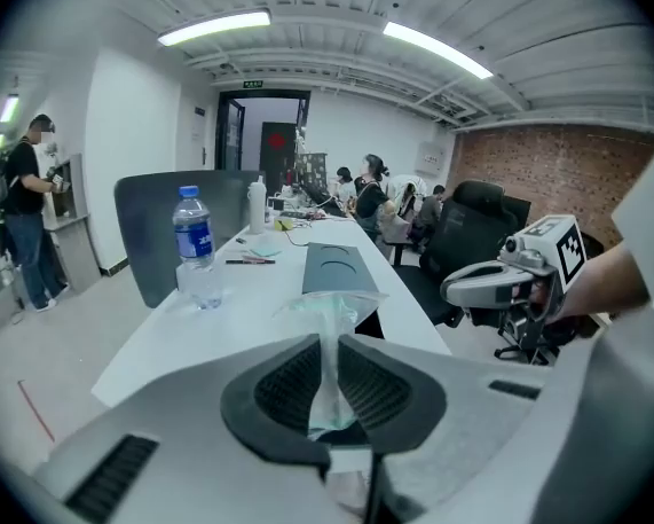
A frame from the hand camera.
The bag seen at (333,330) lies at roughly one hundred seventeen millimetres from the camera.
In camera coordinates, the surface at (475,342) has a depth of one thousand two hundred eight millimetres.
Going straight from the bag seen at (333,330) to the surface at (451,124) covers four thousand five hundred thirty-eight millimetres.
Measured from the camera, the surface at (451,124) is two thousand four hundred eighty-three millimetres away.
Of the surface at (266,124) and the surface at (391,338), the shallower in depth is the surface at (391,338).
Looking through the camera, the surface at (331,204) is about one thousand one hundred eighty-eight millimetres away.
